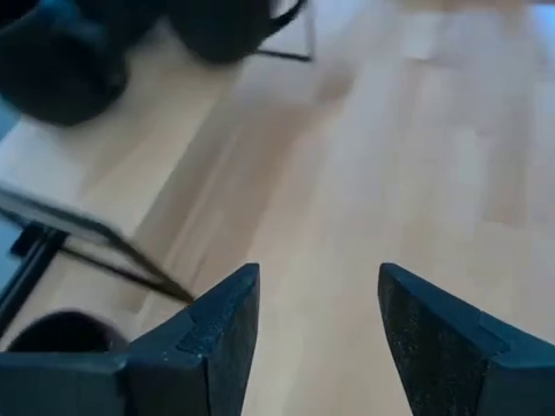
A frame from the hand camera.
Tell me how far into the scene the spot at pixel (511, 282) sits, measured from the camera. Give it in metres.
0.375m

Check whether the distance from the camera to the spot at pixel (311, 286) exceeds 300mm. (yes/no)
Yes

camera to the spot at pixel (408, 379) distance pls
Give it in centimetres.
8.5cm

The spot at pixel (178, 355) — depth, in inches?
2.3in

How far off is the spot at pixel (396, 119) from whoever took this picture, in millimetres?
499mm

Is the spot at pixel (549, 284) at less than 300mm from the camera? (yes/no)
No

